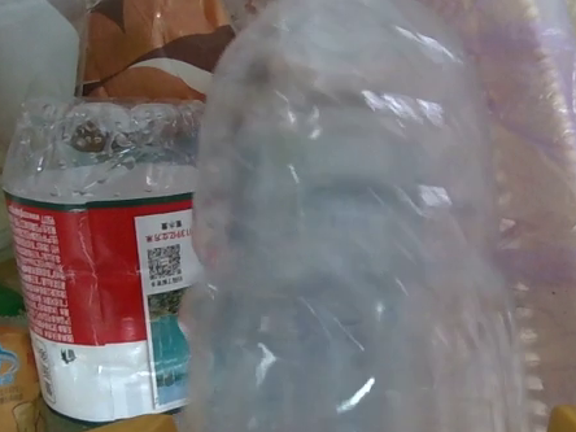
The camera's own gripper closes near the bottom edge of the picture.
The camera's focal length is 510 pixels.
**Where's the bottle at column 14, row 12 relative to you, gripper frame, all three ways? Reply in plain English.**
Should be 9.8 cm to the left, 6.9 cm up and 8.7 cm forward.

